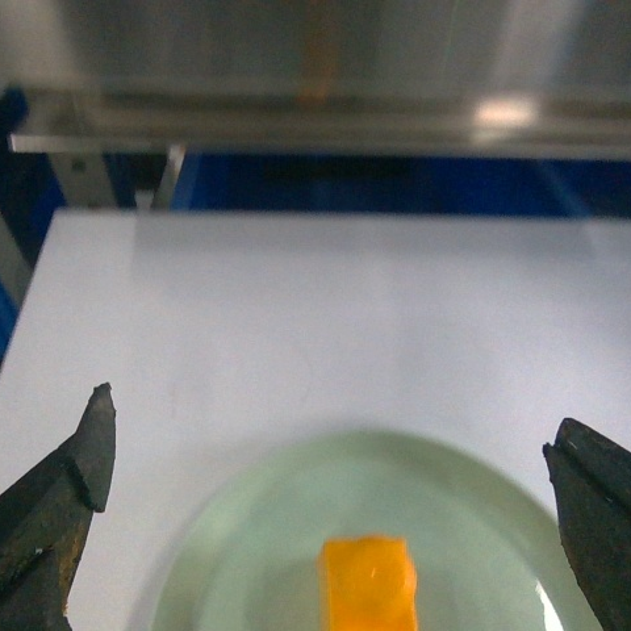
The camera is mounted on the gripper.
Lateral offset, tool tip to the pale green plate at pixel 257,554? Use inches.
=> Left by 0.7 in
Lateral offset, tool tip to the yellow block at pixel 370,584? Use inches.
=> Right by 0.9 in
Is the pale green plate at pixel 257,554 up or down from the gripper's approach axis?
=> Down
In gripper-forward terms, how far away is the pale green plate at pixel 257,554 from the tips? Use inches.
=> Approx. 2.8 in
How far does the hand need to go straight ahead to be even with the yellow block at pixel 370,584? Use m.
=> Approx. 0.032 m
